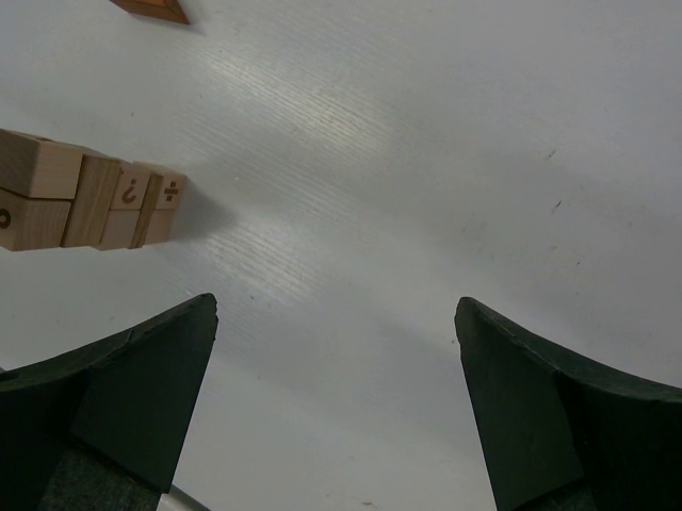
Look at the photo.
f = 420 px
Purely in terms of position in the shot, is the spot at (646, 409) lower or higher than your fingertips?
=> lower
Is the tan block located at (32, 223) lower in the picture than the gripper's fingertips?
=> no
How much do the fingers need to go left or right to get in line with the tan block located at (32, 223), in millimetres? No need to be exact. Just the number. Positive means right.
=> -169
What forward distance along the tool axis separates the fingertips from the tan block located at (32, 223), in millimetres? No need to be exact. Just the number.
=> 74
